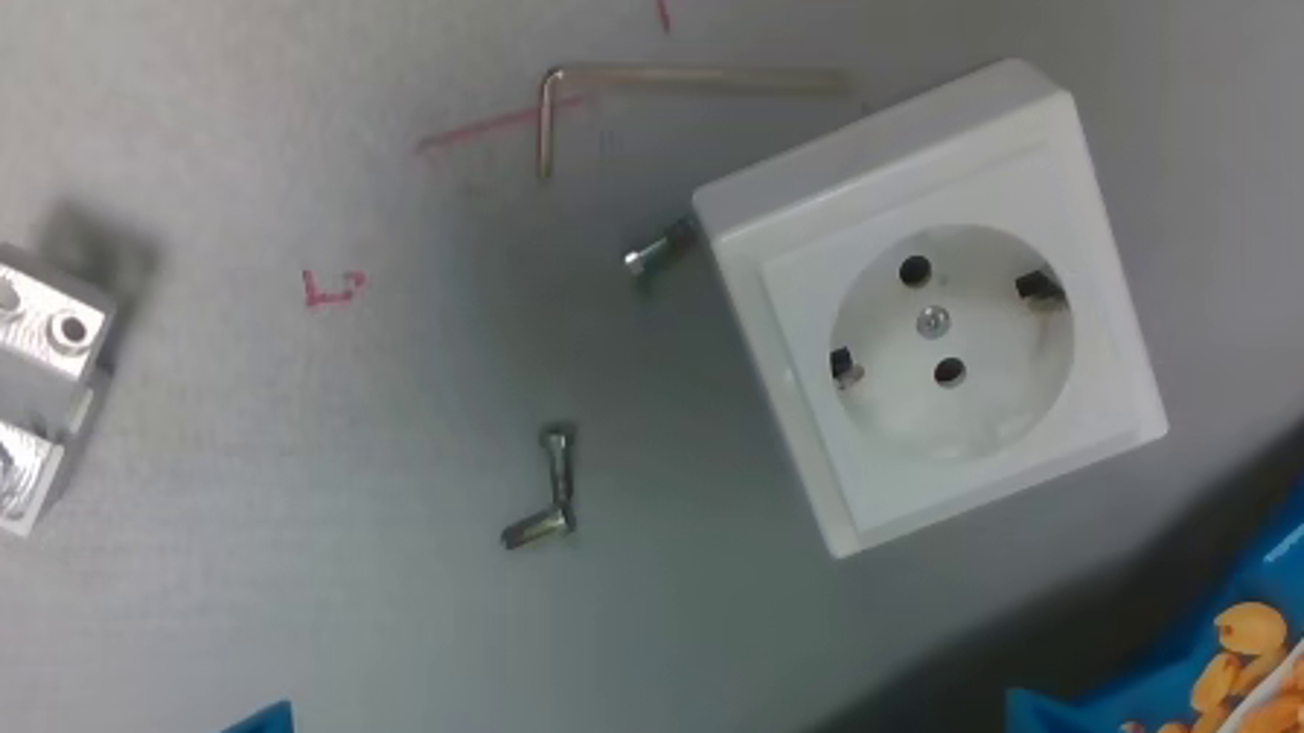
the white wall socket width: 6.1 centimeters
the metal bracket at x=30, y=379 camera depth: 31.8 centimeters
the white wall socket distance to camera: 31.3 centimeters
